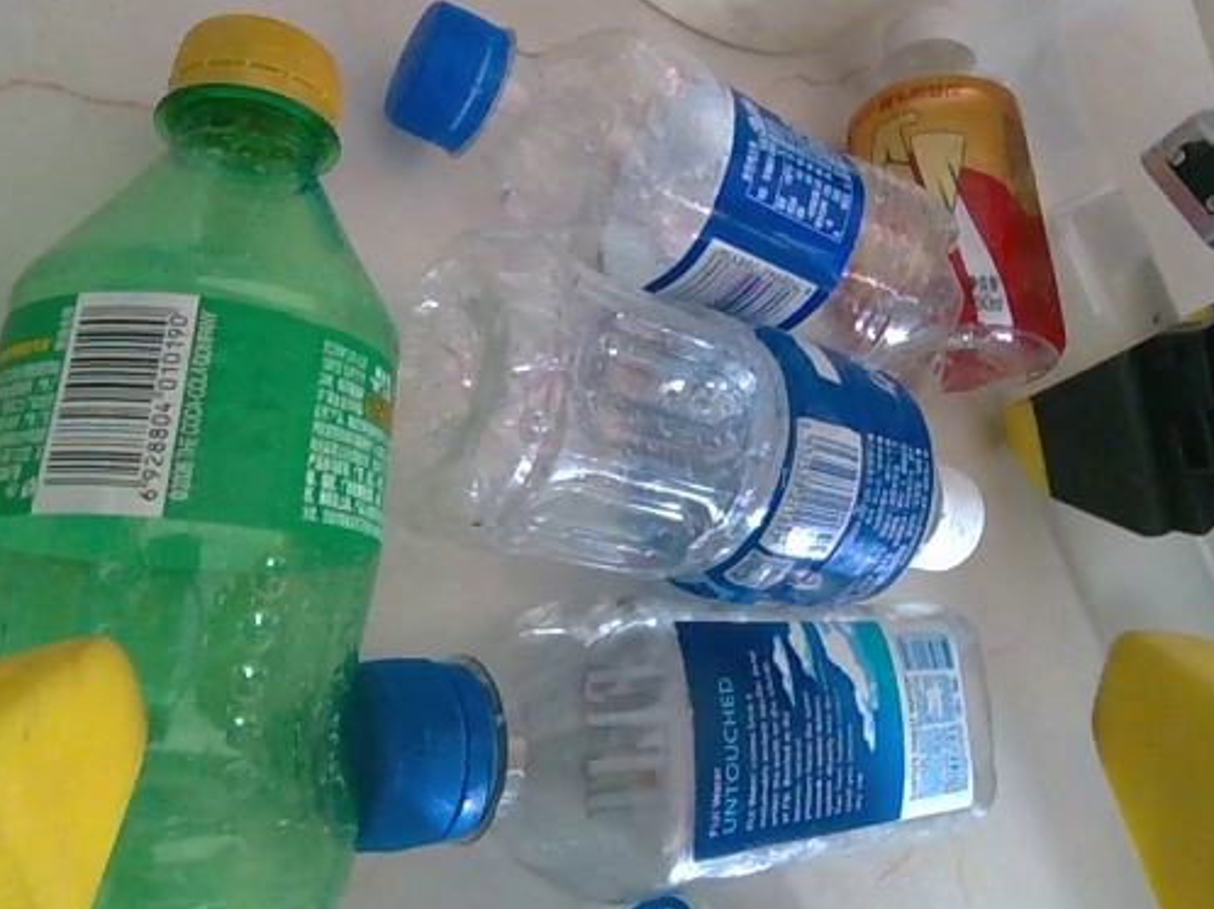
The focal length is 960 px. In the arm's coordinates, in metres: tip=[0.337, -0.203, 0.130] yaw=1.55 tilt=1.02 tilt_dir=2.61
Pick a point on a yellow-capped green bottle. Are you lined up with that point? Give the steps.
Yellow-capped green bottle: pixel (186, 454)
Where the gripper would land if lowered straight down: (346, 698)
Offset right in the image: about -0.030 m
Offset up in the image: about 0.030 m
Image right, in the arm's axes = (cos(yaw), sin(yaw)) = (cos(1.55), sin(1.55)) = (0.021, 1.000)
Image up, in the arm's axes = (-sin(yaw), cos(yaw)) = (-1.000, 0.021)
Move = offset right * image right + offset up * image up = -0.030 * (0.021, 1.000) + 0.030 * (-1.000, 0.021) = (-0.031, -0.029) m
New position = tip + move = (0.337, -0.203) + (-0.031, -0.029) = (0.306, -0.232) m
Distance to move = sqrt((-0.031)^2 + (-0.029)^2) = 0.042 m
Lined up (within 0.02 m)? 0.042 >= 0.02, so no
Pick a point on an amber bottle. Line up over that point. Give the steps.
Amber bottle: pixel (964, 213)
Where the gripper would land if lowered straight down: (346, 698)
Offset right in the image: about 0.178 m
Offset up in the image: about 0.136 m
Image right, in the arm's axes = (cos(yaw), sin(yaw)) = (cos(1.55), sin(1.55)) = (0.021, 1.000)
Image up, in the arm's axes = (-sin(yaw), cos(yaw)) = (-1.000, 0.021)
Move = offset right * image right + offset up * image up = 0.178 * (0.021, 1.000) + 0.136 * (-1.000, 0.021) = (-0.132, 0.181) m
New position = tip + move = (0.337, -0.203) + (-0.132, 0.181) = (0.205, -0.022) m
Distance to move = sqrt((-0.132)^2 + 0.181^2) = 0.224 m
Lined up before moving (within 0.02 m)? 0.224 >= 0.02, so no
